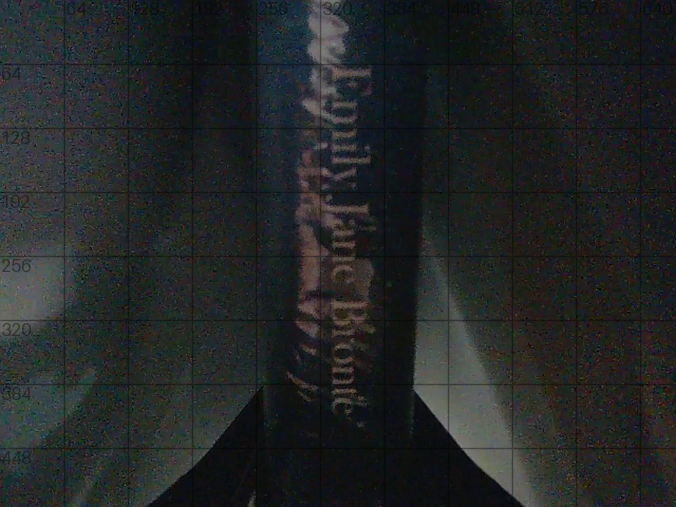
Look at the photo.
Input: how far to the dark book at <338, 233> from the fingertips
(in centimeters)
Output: 5.7
